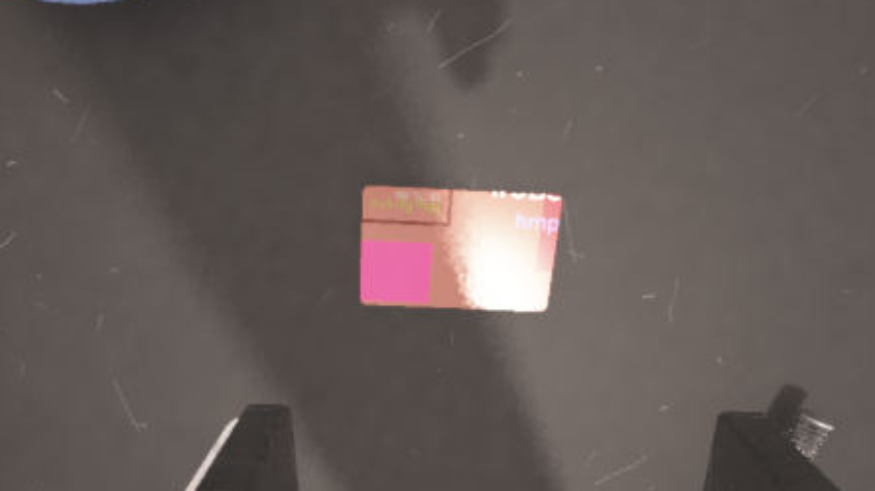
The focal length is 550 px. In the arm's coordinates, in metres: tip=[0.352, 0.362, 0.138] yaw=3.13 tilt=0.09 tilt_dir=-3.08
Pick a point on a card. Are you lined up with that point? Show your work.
Card: at (458, 247)
Where the gripper would land: (435, 240)
Gap right in the picture ≈ 0.010 m
Gap up in the picture ≈ -0.003 m
Picture right, in the arm's axes = (cos(yaw), sin(yaw)) = (cos(3.13), sin(3.13)) = (-1.000, 0.012)
Picture up, in the arm's axes = (-sin(yaw), cos(yaw)) = (-0.012, -1.000)
Move = gap right · picture right + gap up · picture up = 0.010 · (-1.000, 0.012) + (-0.003) · (-0.012, -1.000) = (-0.010, 0.003) m
New position = tip + move = (0.352, 0.362) + (-0.010, 0.003) = (0.342, 0.365) m
Length of the move = √((-0.010)² + 0.003²) = 0.010 m
Lined up (within 0.02 m)? 0.010 < 0.02, so yes
